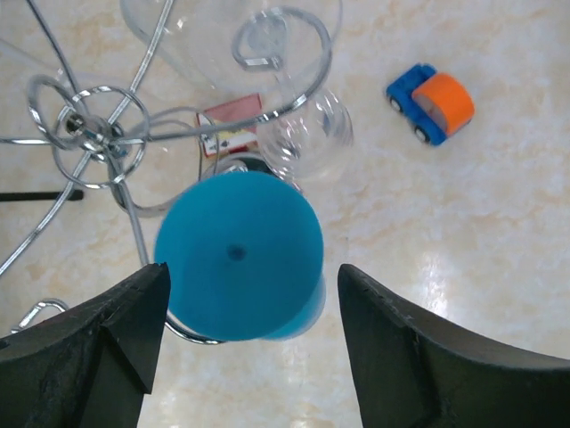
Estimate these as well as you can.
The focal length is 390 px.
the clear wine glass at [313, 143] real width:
5in
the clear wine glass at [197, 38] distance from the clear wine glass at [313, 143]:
9in
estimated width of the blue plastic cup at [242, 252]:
3in
